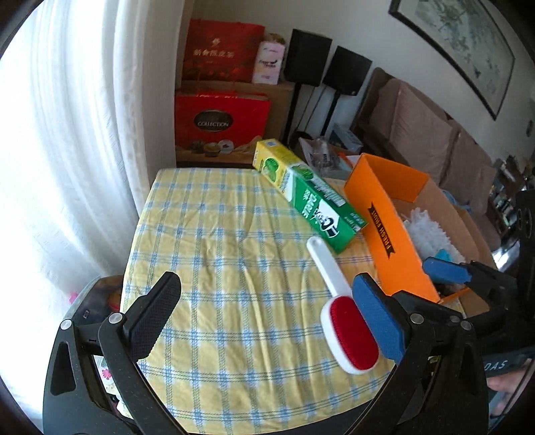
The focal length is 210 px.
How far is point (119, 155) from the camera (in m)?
0.265
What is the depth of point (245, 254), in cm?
27.2
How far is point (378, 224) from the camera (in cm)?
29.6
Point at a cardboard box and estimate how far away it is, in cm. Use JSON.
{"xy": [320, 204], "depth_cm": 29.6}
